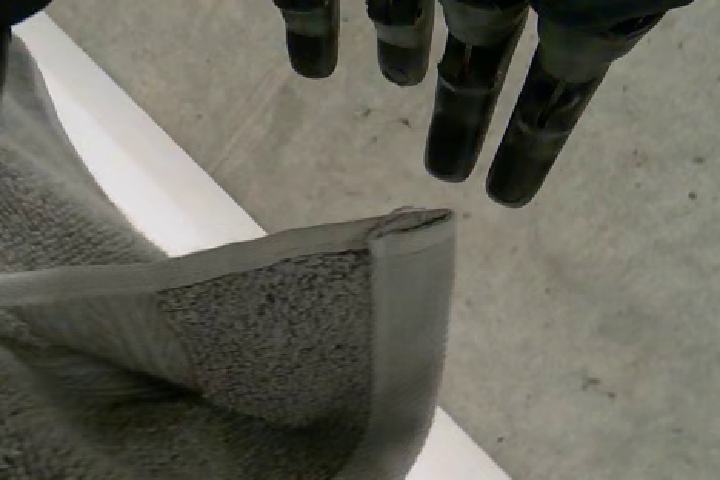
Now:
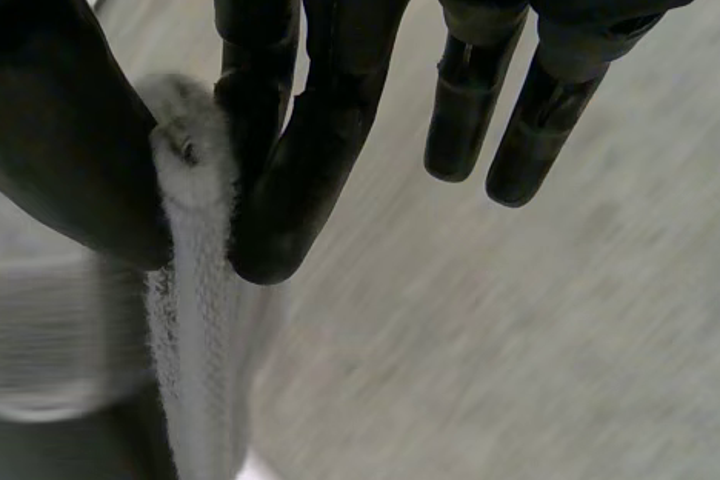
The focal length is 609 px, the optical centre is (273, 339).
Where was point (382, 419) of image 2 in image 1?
[394, 171]
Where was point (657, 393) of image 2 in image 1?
[695, 137]
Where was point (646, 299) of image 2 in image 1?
[703, 32]
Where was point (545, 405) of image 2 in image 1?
[572, 153]
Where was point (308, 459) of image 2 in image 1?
[310, 216]
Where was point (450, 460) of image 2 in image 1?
[463, 213]
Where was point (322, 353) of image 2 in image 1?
[332, 101]
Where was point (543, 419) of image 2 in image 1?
[568, 168]
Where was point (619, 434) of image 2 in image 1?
[646, 182]
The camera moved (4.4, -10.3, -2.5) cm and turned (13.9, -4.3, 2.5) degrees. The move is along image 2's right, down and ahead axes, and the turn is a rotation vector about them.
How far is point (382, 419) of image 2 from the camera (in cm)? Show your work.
Match in image 1: (394, 171)
Lens distortion: small
With the camera's turn undone = (394, 171) rotated by (-13.9, 4.3, -2.5) degrees = (433, 315)
Shift in y = 315 - 419 = -104 px
Pixels from centre = 315 - 339 = -24 px
Depth = (focal length · move down - pixels from centre · move ahead) / shift = (609 · (-10.3) - (-24) · (-2.5)) / (-104) = (-6272.7 - 60) / (-104) = -6332.7 / (-104) = 60.9 cm
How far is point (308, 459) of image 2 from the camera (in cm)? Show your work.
Match in image 1: (310, 216)
Lens distortion: small
With the camera's turn undone = (310, 216) rotated by (-13.9, 4.3, -2.5) degrees = (353, 363)
Shift in y = 363 - 459 = -96 px
Pixels from centre = 363 - 339 = 24 px
Depth = (focal length · move down - pixels from centre · move ahead) / shift = (609 · (-10.3) - 24 · (-2.5)) / (-96) = (-6272.7 - (-60)) / (-96) = -6212.7 / (-96) = 64.7 cm
